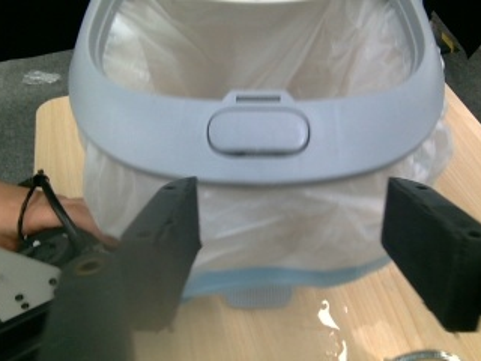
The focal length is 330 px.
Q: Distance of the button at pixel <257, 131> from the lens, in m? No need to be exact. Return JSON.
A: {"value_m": 0.13}
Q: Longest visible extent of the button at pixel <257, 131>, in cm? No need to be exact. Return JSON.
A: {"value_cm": 4}
